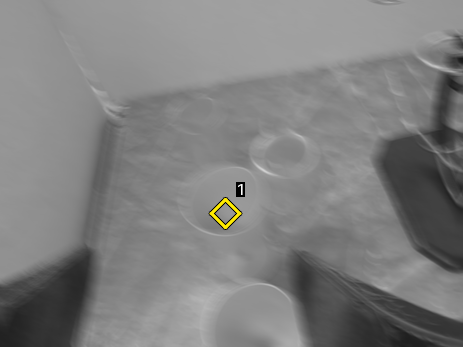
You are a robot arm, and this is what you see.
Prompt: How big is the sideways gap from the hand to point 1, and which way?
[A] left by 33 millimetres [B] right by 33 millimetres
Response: B

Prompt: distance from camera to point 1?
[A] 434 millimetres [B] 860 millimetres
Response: A

